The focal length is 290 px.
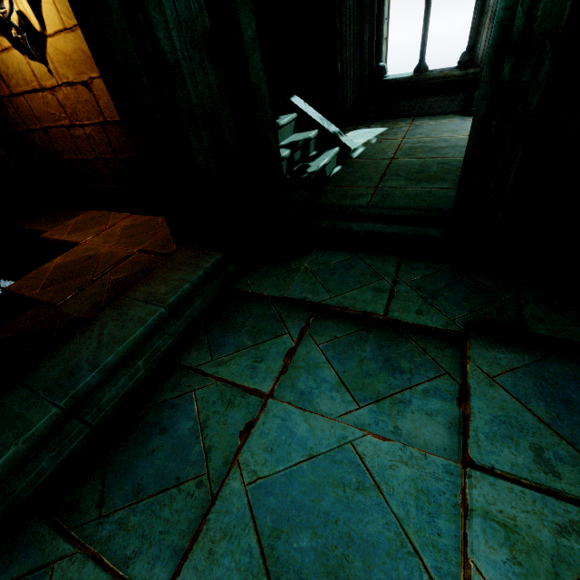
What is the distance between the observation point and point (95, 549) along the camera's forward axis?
126 centimetres

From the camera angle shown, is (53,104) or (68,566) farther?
(53,104)

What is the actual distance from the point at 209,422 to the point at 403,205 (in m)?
2.71

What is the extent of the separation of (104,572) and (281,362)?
1.19m

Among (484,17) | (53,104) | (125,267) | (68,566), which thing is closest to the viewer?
(68,566)

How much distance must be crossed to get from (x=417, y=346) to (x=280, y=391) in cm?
91

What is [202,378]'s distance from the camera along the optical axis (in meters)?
1.89

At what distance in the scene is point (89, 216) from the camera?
13.9 feet

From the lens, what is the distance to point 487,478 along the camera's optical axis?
3.96 feet

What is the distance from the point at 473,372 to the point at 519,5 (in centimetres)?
194

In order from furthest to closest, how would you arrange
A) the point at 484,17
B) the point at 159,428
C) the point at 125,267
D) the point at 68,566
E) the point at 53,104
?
1. the point at 484,17
2. the point at 53,104
3. the point at 125,267
4. the point at 159,428
5. the point at 68,566

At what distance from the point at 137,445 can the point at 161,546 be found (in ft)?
1.72

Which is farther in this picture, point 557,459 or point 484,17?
point 484,17

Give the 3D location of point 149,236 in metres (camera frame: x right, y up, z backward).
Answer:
(-1.67, 0.64, -3.43)

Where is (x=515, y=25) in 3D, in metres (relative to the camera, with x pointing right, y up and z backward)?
(1.21, 1.42, -1.56)

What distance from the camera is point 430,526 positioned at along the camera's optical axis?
3.76ft

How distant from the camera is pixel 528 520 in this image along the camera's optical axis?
1.09 m

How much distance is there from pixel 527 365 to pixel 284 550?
1.51m

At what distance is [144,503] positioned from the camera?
1375 millimetres

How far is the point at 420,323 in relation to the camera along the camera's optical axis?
1.94m

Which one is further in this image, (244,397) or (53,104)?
(53,104)

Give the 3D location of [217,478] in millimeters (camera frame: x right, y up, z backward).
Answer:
(-351, -920, -1412)

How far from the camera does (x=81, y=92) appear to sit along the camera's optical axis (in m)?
3.13
